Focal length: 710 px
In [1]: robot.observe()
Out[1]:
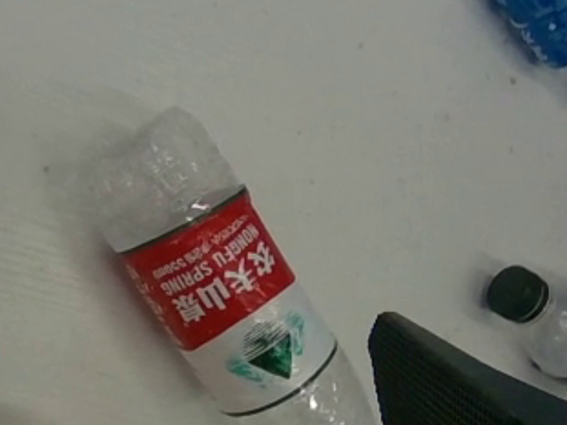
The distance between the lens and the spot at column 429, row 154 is 448 millimetres.
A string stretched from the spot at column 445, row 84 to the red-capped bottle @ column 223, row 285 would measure 240 millimetres.
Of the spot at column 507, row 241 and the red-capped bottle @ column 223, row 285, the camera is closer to the red-capped bottle @ column 223, row 285.
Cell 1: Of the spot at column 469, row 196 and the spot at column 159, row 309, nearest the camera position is the spot at column 159, row 309.
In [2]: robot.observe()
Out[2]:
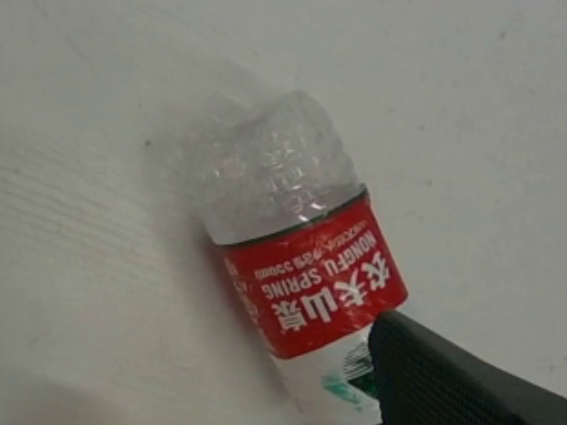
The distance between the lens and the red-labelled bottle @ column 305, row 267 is 263 millimetres.
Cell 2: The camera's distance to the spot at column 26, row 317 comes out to 267 millimetres.
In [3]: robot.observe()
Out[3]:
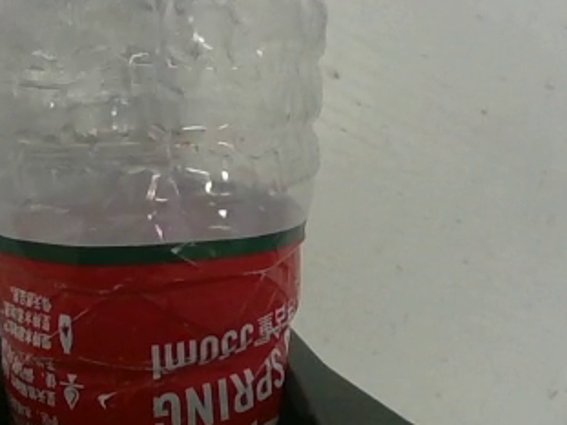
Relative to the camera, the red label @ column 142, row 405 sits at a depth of 91 millimetres.
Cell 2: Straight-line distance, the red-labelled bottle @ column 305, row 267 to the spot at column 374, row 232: 33 millimetres.
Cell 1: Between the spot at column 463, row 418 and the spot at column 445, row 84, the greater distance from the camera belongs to the spot at column 445, row 84.
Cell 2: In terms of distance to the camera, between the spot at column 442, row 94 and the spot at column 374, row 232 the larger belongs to the spot at column 442, row 94.
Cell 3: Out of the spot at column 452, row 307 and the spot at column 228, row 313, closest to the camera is the spot at column 228, row 313.
